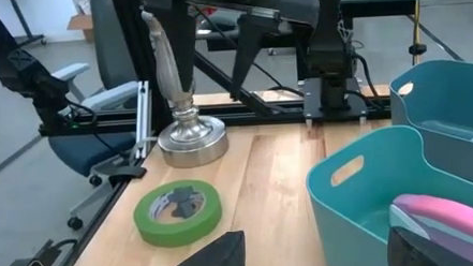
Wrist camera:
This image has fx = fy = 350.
- check: width of the green tape roll at pixel (166, 234) < 27 cm? Return a boolean.
= True
